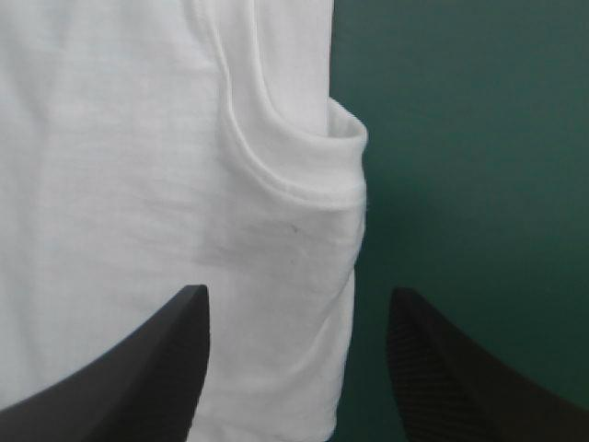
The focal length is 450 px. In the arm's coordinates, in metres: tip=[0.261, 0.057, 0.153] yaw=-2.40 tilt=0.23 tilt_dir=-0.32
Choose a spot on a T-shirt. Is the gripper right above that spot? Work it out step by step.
T-shirt: at (180, 151)
Where the gripper would land: (314, 251)
Gap right in the picture ≈ -0.058 m
Gap up in the picture ≈ 0.039 m
Picture right, in the arm's axes = (cos(yaw), sin(yaw)) = (cos(-2.40), sin(-2.40)) = (-0.737, -0.675)
Picture up, in the arm's axes = (-sin(yaw), cos(yaw)) = (0.675, -0.737)
Move = gap right × picture right + gap up × picture up = -0.058 × (-0.737, -0.675) + 0.039 × (0.675, -0.737) = (0.069, 0.010) m
Goal = tip + move = (0.261, 0.057) + (0.069, 0.010) = (0.330, 0.067) m
Distance to move = √(0.069² + 0.010²) = 0.070 m
Lined up (within 0.02 m)? 0.070 ≥ 0.02, so no
